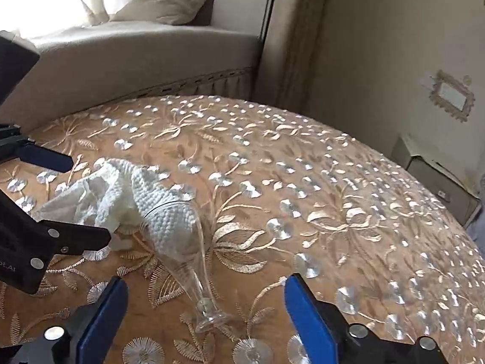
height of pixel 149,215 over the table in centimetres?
2.1 cm.

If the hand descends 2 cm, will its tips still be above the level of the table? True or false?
True.

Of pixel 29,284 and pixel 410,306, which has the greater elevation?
Pixel 29,284.

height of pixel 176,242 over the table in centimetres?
1.6 cm.

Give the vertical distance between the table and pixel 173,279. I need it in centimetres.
0.0 cm.

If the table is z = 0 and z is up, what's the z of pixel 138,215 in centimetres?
1.8 cm.

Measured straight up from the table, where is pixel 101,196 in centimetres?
3.0 cm.

